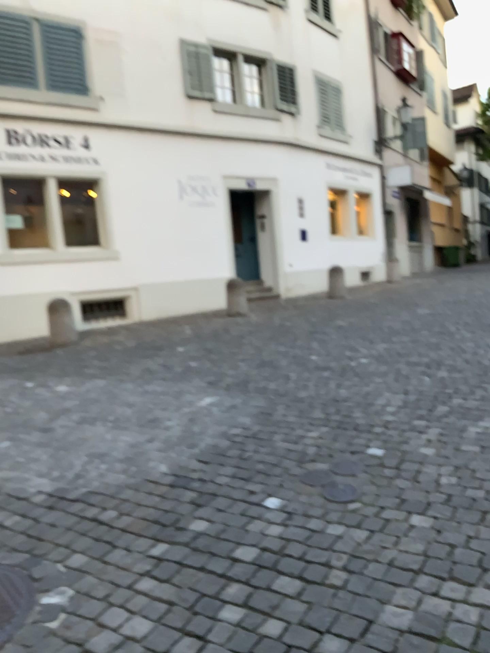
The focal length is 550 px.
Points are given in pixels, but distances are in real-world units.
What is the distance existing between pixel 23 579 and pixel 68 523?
41 cm

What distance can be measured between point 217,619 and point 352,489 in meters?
1.03

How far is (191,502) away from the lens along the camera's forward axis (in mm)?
2756

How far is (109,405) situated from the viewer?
441 centimetres

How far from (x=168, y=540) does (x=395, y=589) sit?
993 mm

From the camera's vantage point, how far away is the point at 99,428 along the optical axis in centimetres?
392

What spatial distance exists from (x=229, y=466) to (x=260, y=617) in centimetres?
121

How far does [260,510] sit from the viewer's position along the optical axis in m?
2.62

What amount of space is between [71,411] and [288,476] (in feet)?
7.06

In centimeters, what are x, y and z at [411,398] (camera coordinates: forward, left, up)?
(393, -119, -56)

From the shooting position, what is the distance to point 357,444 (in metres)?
3.25

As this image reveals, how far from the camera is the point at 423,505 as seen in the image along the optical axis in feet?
8.25

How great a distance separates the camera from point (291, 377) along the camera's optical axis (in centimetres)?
472

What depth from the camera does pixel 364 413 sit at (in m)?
3.72

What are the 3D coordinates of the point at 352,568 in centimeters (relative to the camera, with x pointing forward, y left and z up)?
(212, -42, -96)

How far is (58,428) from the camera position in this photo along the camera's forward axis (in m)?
4.00

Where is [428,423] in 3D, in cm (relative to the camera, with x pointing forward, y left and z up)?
(345, -116, -65)
